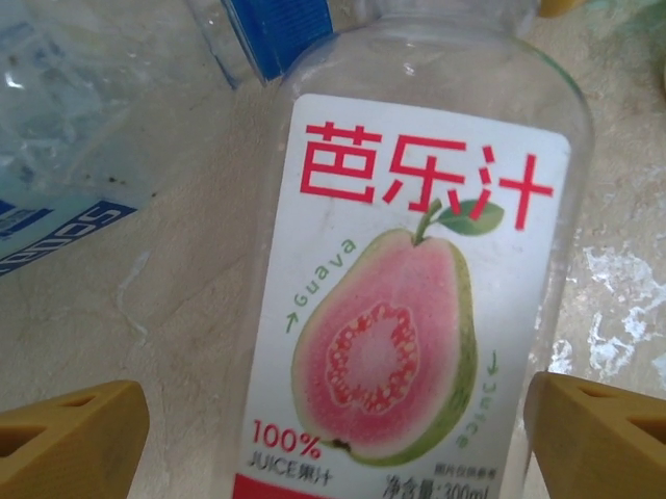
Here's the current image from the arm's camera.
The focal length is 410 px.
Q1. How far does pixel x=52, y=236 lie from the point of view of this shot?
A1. Somewhere near 9.9 cm.

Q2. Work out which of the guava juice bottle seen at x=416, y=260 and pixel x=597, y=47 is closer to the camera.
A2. The guava juice bottle seen at x=416, y=260 is the nearer one.

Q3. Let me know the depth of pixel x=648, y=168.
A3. Roughly 11.3 cm.

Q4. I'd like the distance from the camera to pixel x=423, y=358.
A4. Looks like 7.2 cm.

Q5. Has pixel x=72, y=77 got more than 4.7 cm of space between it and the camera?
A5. Yes

